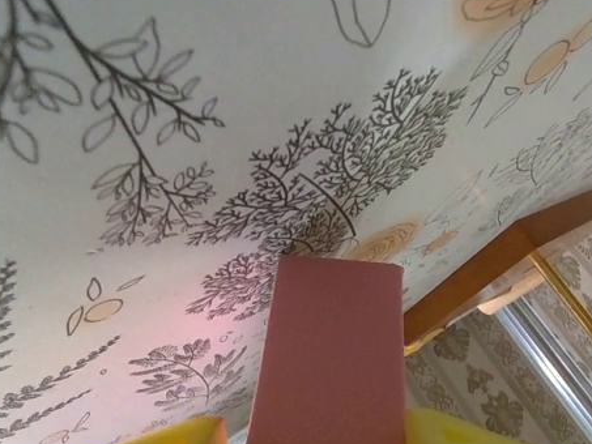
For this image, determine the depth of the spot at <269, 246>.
That's 10.9 centimeters.
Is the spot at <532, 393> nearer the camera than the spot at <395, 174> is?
No
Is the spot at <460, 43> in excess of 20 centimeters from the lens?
No
